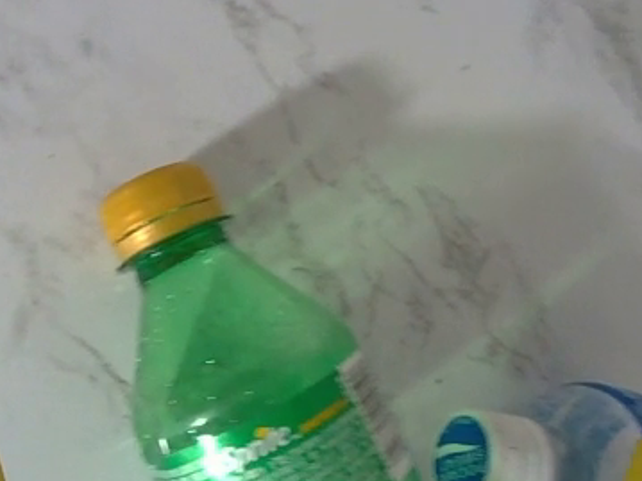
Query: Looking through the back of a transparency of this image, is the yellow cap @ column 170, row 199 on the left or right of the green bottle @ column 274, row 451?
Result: right
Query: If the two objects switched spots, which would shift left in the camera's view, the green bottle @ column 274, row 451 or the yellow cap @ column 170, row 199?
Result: the green bottle
